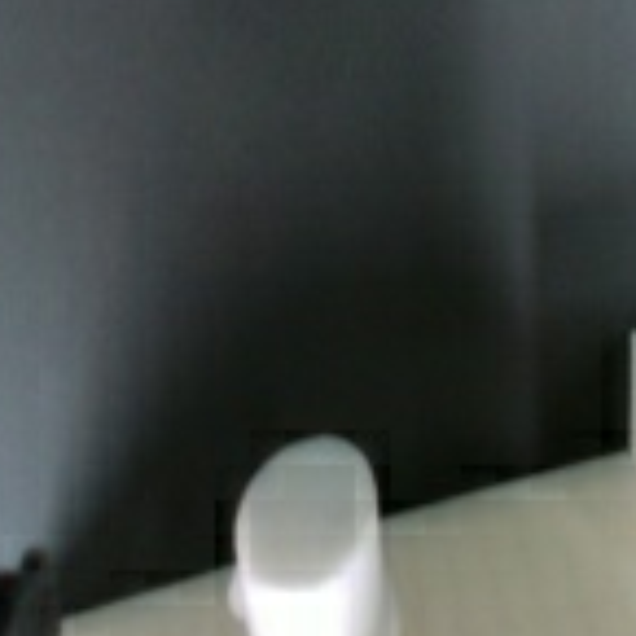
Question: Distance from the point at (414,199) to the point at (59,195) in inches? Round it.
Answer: 2

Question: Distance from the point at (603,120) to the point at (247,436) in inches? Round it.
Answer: 3

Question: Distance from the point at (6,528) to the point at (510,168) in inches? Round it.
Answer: 4

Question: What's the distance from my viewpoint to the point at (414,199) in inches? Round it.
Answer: 5

